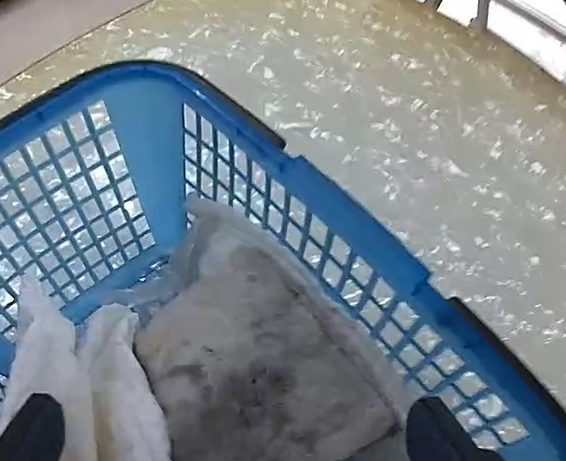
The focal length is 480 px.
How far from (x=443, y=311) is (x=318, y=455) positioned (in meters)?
0.07

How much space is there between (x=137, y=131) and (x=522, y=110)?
0.36m

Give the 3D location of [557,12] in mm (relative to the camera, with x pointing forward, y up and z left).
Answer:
(1436, 833, -1058)

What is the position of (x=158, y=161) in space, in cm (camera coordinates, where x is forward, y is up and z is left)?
(21.9, 3.3, 5.9)

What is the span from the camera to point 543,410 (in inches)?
4.54

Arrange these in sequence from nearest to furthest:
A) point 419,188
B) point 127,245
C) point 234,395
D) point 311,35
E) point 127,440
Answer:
point 127,440
point 234,395
point 127,245
point 419,188
point 311,35

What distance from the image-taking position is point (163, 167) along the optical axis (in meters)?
0.22

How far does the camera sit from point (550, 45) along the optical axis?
1.39m

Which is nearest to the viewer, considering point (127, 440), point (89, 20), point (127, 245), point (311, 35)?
point (127, 440)

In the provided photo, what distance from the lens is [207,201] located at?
0.729 feet

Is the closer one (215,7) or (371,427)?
(371,427)

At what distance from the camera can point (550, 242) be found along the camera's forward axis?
31.3 cm

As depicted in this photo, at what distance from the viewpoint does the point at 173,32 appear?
41.4 centimetres

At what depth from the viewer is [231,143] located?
0.18 meters

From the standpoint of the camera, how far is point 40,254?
0.21m

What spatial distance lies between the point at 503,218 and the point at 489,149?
69 millimetres

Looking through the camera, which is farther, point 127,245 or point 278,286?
point 127,245

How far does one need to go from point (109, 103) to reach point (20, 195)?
0.06 metres

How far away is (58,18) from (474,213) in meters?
1.32

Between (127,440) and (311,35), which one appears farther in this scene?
(311,35)

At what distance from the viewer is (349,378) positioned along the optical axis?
168 mm

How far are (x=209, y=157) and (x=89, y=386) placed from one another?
0.11 m

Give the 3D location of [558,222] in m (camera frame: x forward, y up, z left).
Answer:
(0.326, 0.010, -0.217)
